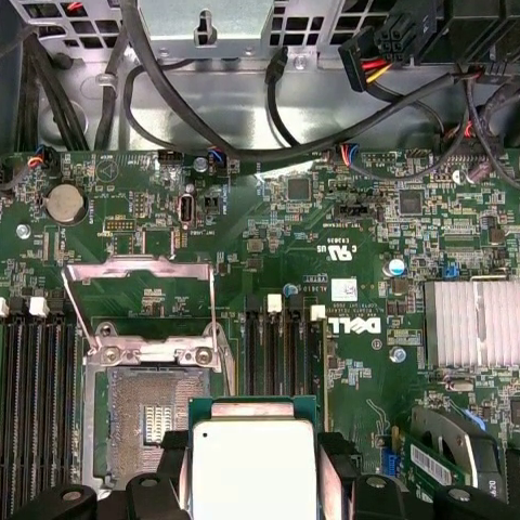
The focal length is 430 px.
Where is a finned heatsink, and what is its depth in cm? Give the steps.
Location: (475, 319)
Endpoints: (475, 281), (477, 365)
Size in the image = √((477 - 475)² + (365 - 281)²) = 84 px
True size ≈ 4.1 cm
Depth = focal length · true size / size in the image = 430 · 4.1 / 84 = 21.0 cm
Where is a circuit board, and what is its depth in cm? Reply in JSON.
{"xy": [309, 230], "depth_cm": 22.3}
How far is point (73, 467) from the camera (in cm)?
21.4
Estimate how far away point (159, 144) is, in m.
0.243
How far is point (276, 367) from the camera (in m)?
0.212
